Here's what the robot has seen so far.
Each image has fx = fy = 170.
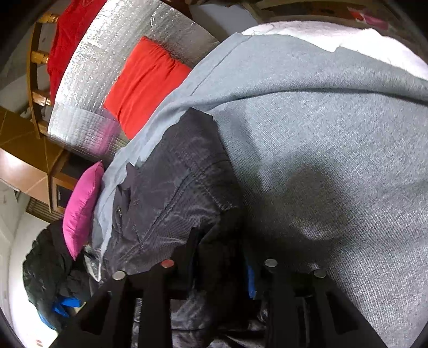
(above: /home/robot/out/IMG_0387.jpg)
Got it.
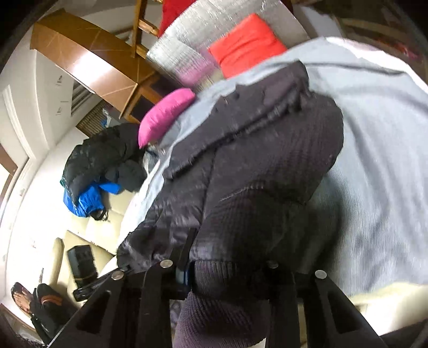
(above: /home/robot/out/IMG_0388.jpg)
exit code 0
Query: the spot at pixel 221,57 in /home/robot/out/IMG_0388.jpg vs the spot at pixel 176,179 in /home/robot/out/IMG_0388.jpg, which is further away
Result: The spot at pixel 221,57 in /home/robot/out/IMG_0388.jpg lies farther out.
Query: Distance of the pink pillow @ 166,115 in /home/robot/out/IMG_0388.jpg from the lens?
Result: 0.739 m from the camera.
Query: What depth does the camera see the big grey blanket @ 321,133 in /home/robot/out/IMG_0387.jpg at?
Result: I'd say 0.093 m.
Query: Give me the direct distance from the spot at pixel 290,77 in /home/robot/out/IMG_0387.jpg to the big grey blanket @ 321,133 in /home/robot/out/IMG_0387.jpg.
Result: About 0.063 m apart.
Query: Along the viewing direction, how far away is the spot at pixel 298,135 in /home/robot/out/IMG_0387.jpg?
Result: Looks like 0.106 m.
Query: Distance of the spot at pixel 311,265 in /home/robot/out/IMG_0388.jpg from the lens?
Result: 0.120 m, roughly.
